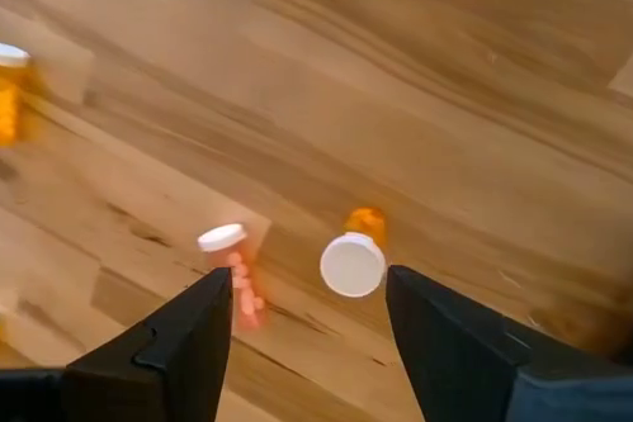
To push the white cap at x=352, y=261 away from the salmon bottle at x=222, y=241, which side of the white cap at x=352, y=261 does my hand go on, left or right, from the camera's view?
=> left
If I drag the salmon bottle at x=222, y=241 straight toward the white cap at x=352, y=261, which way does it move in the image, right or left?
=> right
